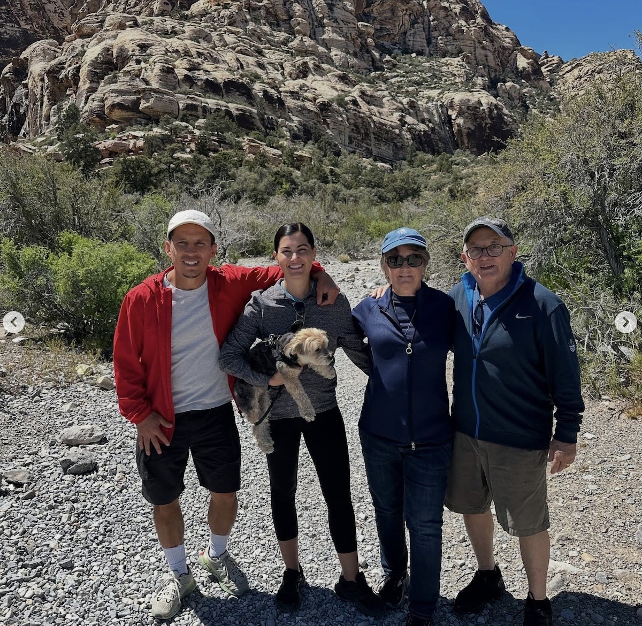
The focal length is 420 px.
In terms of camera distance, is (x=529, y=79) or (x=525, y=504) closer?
(x=525, y=504)

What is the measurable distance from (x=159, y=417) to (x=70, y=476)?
1.90 m

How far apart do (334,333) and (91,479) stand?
2616 mm

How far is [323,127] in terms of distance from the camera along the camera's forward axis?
39.9 metres

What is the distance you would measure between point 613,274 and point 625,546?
3.81 m

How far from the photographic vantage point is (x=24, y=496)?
3.07 metres

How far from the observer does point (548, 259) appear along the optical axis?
5.80 meters

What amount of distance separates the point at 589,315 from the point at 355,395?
2.92 m

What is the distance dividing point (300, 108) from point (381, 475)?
1682 inches

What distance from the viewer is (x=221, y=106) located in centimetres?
3309

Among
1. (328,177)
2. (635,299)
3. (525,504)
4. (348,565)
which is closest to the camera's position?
(525,504)

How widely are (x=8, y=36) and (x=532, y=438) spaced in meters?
77.0

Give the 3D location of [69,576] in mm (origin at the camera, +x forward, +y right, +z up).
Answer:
(2482, -1471, -1543)

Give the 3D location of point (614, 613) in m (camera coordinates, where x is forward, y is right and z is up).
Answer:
(2.16, 1.50, -1.54)

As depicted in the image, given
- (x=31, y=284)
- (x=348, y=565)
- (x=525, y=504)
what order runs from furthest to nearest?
(x=31, y=284) > (x=348, y=565) > (x=525, y=504)

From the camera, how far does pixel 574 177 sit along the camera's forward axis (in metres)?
5.63

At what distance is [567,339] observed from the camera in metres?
1.75

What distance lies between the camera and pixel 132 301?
2.07m

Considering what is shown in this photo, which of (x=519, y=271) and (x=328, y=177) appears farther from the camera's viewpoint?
(x=328, y=177)

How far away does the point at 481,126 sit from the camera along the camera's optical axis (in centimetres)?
5022

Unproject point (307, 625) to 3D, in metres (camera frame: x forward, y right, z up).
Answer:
(2.20, -0.07, -1.62)

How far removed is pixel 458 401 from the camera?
201 cm

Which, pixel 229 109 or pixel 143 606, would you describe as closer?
pixel 143 606
